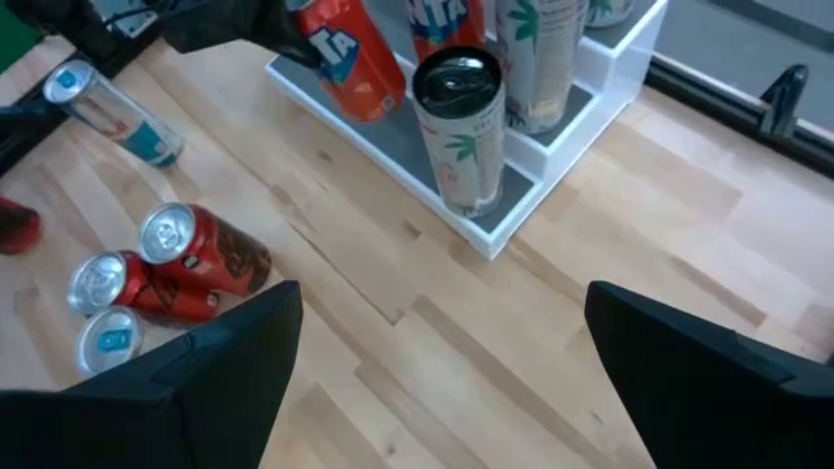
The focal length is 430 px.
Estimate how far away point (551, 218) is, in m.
0.413
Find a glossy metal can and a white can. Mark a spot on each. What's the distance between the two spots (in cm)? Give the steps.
Glossy metal can: pixel (117, 279), depth ≈ 34.3 cm
White can: pixel (459, 84), depth ≈ 25.5 cm
Offset across the image ≈ 29.7 cm
Depth offset = 34.3 - 25.5 = 8.8 cm
Distance = √(offset across the image² + depth offset²) = √(29.7² + 8.8²) = 31.0 cm
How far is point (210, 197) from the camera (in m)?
0.504
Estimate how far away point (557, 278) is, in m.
0.393
